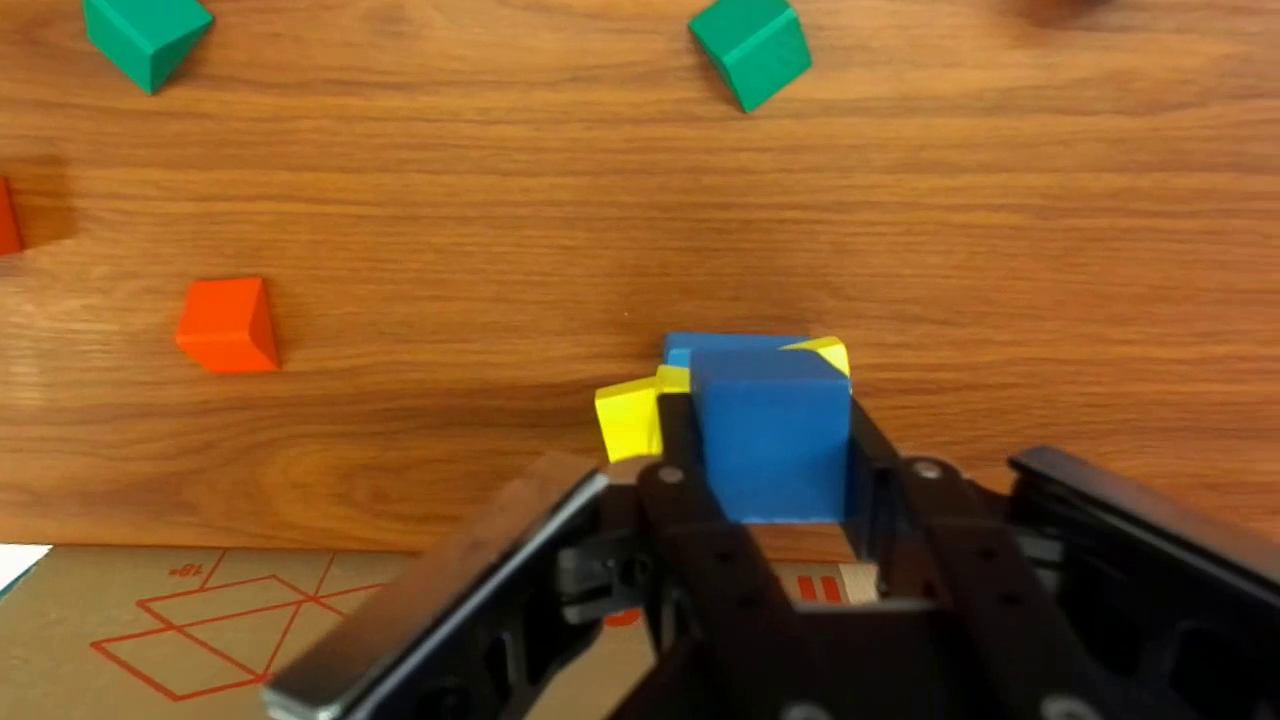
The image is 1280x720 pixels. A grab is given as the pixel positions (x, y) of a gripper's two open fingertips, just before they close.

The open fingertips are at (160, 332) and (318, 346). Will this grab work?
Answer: Yes

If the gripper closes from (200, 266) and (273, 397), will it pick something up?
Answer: No

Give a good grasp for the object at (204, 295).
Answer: [[168, 337], [309, 330]]

